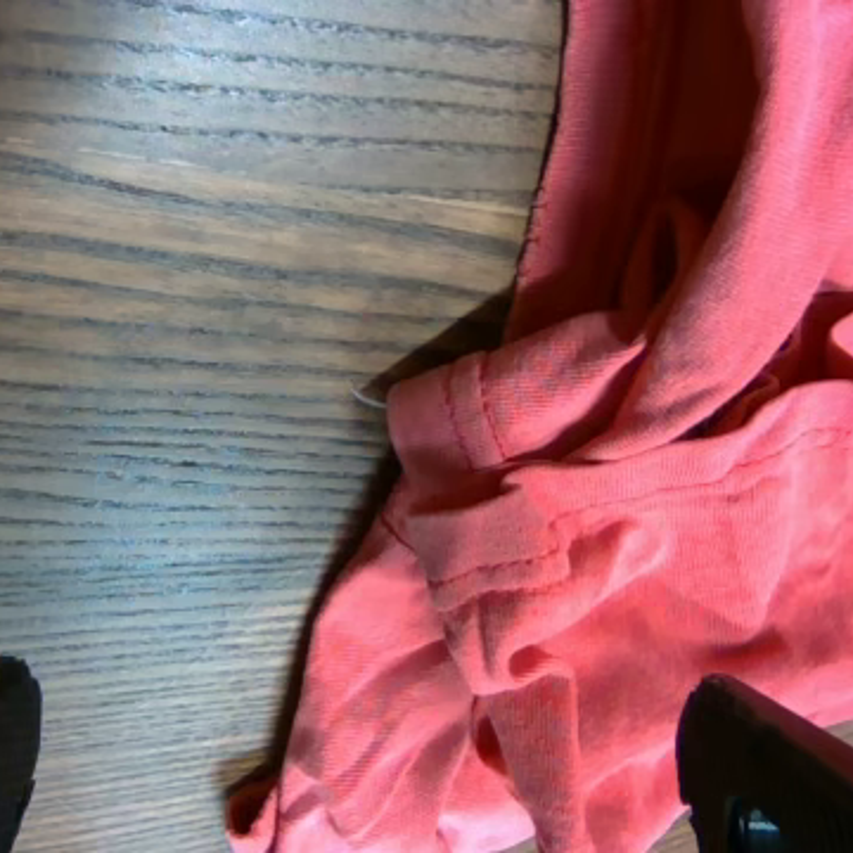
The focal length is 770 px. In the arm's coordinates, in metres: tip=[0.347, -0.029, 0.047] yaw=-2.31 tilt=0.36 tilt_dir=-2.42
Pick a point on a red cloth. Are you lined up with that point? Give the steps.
Red cloth: at (766, 472)
Going straight down, the gripper lands at: (250, 470)
Gap right in the image ≈ 0.094 m
Gap up in the image ≈ -0.002 m
Image right, in the arm's axes = (cos(yaw), sin(yaw)) = (cos(-2.31), sin(-2.31)) = (-0.674, -0.739)
Image up, in the arm's axes = (-sin(yaw), cos(yaw)) = (0.739, -0.674)
Move = gap right × image right + gap up × image up = 0.094 × (-0.674, -0.739) + (-0.002) × (0.739, -0.674) = (-0.065, -0.068) m
New position = tip + move = (0.347, -0.029) + (-0.065, -0.068) = (0.282, -0.097) m
Distance to move = √((-0.065)² + (-0.068)²) = 0.094 m
Lined up (within 0.02 m)? 0.094 ≥ 0.02, so no
